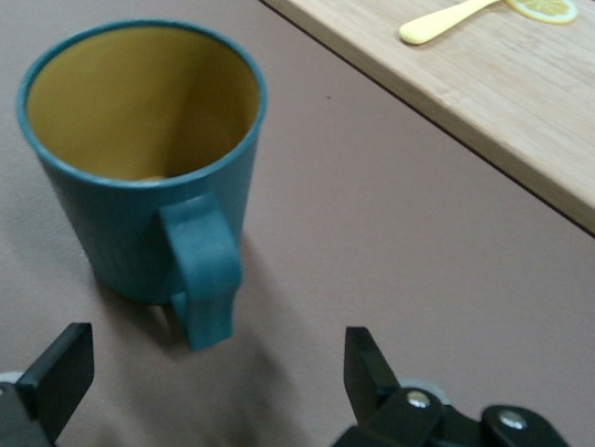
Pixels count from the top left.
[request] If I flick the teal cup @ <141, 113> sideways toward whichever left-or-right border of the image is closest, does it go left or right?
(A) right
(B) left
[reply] (B) left
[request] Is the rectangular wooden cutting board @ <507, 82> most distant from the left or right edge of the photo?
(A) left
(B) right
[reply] (A) left
